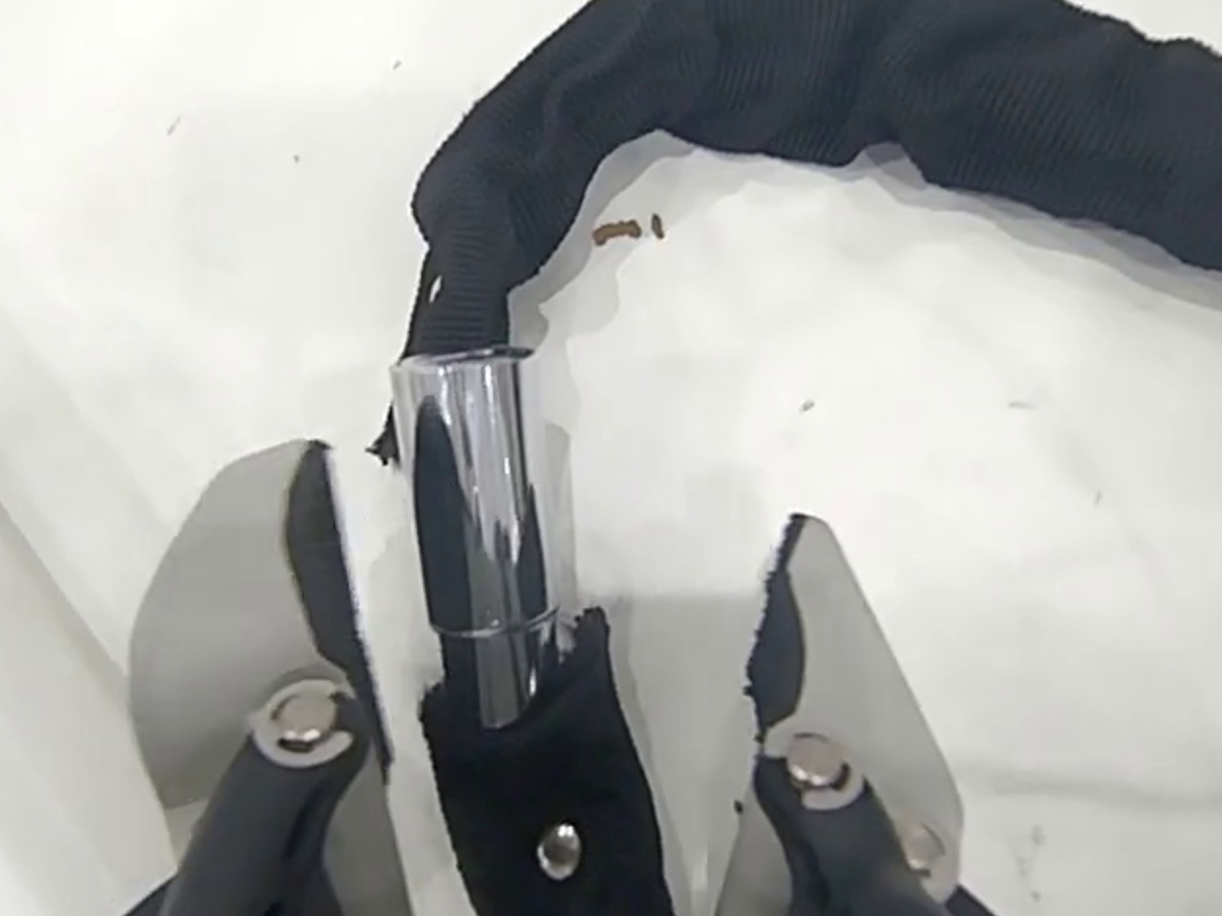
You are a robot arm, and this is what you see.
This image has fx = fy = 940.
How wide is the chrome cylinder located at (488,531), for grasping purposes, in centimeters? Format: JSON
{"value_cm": 1.9}
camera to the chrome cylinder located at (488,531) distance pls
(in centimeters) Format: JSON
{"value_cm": 11.8}
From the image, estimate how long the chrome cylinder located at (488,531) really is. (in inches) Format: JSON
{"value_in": 1.8}
